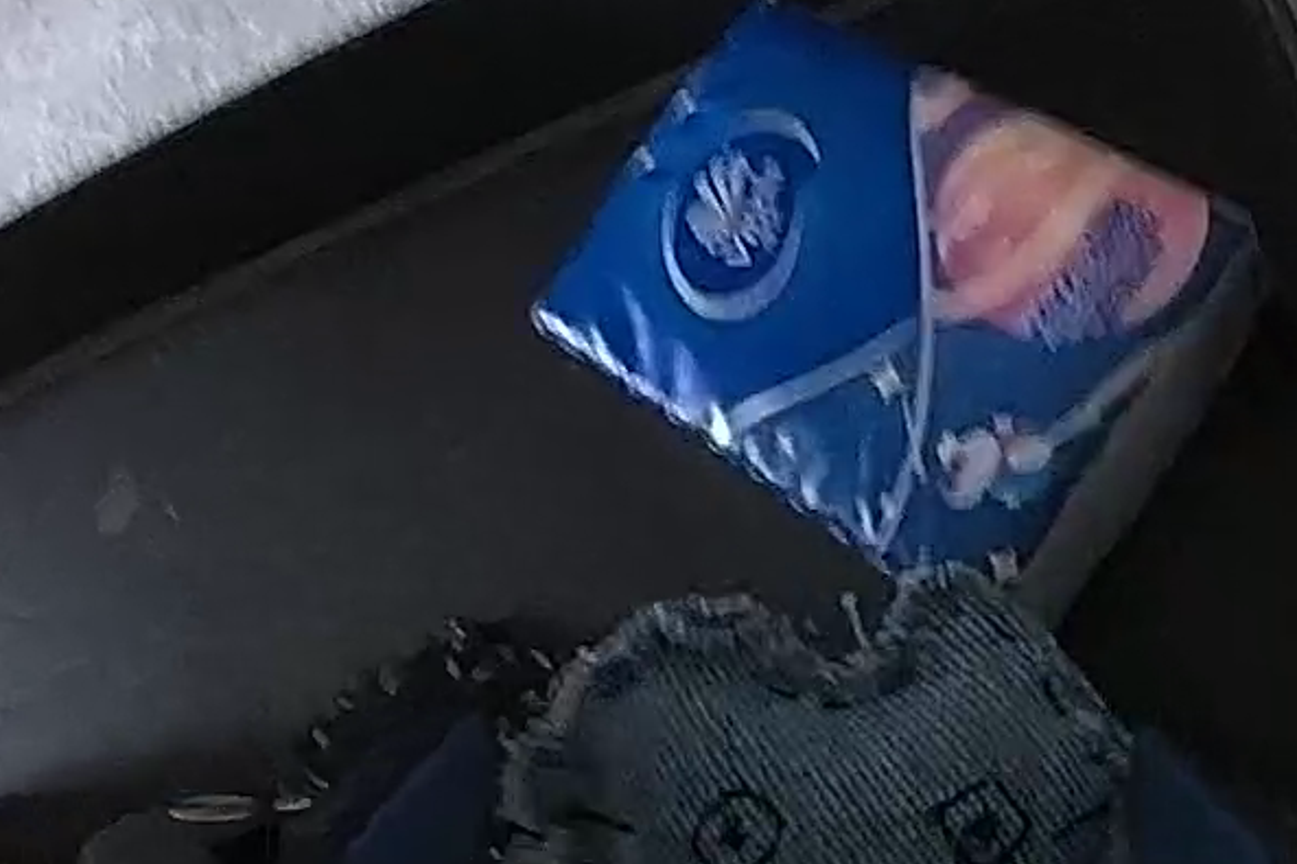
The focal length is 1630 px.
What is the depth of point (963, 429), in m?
0.154
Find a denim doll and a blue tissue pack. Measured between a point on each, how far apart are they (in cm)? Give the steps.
Denim doll: pixel (823, 845), depth ≈ 14.3 cm
Blue tissue pack: pixel (889, 300), depth ≈ 16.2 cm
Difference across the image ≈ 5.0 cm
Depth difference = 16.2 - 14.3 = 1.9 cm
Total distance = √(difference across the image² + depth difference²) = √(5.0² + 1.9²) = 5.3 cm
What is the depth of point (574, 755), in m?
0.150
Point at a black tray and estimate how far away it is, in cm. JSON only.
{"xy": [60, 477], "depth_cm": 23.7}
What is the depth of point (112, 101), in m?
0.295
